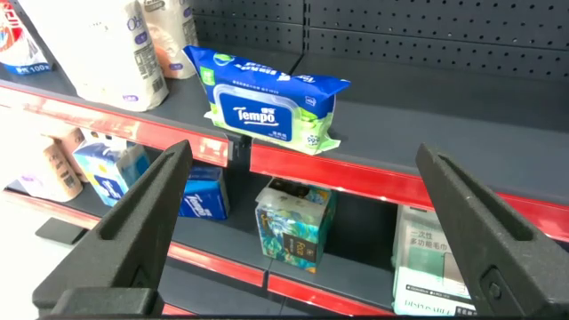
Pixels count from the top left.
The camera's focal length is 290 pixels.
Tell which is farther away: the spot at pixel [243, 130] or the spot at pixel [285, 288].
The farther one is the spot at pixel [285, 288].
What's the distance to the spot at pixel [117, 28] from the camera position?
Estimated at 0.399 meters.
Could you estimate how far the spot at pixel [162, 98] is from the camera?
The depth is 0.496 meters.
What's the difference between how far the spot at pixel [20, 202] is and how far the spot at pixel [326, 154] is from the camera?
Depth difference is 0.539 meters.
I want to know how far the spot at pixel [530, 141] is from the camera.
The spot at pixel [530, 141] sits about 0.390 meters away.
